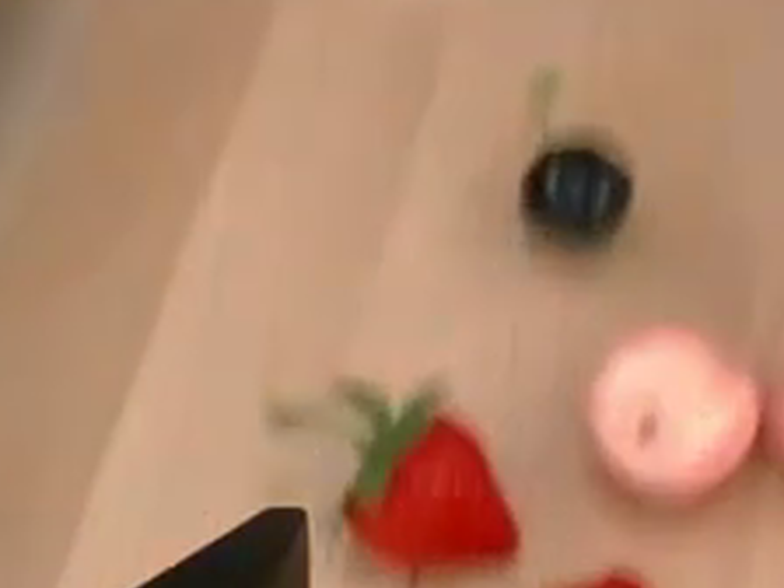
How wide should I open the fingers to get around the dark berry @ <579, 180>? [metres] Answer: 0.024
What distance is the dark berry @ <579, 180> from the camera at? [metres] Answer: 0.248
